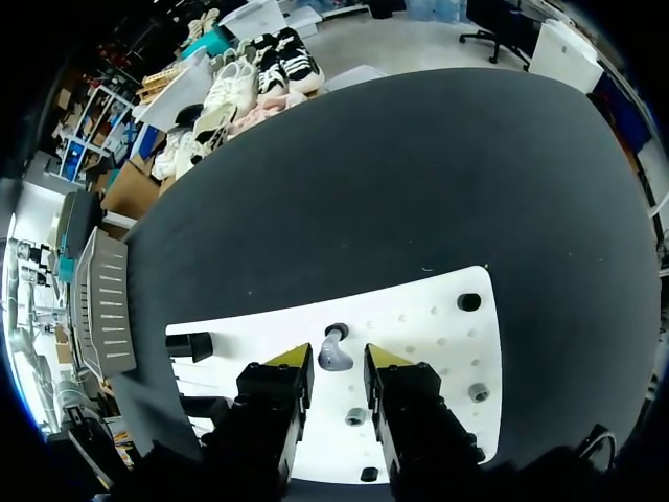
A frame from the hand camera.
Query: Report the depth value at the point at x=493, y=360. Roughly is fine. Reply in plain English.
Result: In this image, the depth of the point at x=493, y=360 is roughly 0.10 m.
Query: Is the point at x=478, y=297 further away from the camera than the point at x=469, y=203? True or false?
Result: False
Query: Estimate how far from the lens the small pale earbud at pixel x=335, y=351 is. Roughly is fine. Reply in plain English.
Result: The camera depth at the small pale earbud at pixel x=335, y=351 is 0.10 m.
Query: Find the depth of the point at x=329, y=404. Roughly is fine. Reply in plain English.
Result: The image puts the point at x=329, y=404 at a depth of 0.13 m.
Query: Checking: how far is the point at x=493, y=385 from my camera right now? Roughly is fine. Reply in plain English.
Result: By my estimate, the point at x=493, y=385 is 0.10 m from the camera.
